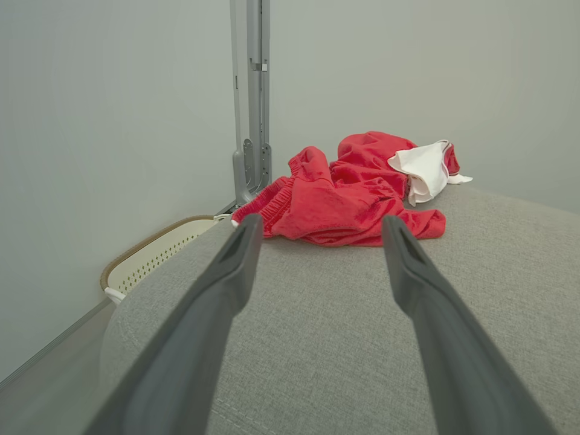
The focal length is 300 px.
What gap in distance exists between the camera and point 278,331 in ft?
0.829

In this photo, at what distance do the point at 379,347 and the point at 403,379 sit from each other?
0.029m

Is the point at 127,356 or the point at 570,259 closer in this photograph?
the point at 127,356

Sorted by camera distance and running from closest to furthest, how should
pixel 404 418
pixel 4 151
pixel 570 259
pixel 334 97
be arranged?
1. pixel 404 418
2. pixel 570 259
3. pixel 4 151
4. pixel 334 97

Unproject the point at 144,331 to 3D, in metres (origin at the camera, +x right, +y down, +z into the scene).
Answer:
(-0.127, 0.100, 0.270)

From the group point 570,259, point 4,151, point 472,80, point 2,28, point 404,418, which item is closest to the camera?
point 404,418

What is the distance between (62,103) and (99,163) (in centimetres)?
11.5

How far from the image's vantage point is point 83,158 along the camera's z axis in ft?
1.695

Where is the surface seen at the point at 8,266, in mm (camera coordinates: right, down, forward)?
(-414, 72, 452)

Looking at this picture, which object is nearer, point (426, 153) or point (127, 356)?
point (127, 356)

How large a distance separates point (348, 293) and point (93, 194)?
0.502m

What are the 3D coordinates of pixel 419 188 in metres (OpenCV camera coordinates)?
(0.176, -0.040, 0.387)

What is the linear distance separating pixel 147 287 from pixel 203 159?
549 mm

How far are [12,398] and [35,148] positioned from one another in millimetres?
407

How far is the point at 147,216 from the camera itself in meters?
0.682

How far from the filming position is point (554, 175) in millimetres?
666

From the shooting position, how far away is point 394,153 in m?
0.418

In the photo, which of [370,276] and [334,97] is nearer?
[370,276]

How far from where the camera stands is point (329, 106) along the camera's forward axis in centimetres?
87.0

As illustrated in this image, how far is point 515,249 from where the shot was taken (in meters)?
0.326

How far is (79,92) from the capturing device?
1.574 feet

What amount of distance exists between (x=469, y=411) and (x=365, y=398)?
185mm

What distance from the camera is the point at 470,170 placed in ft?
2.480
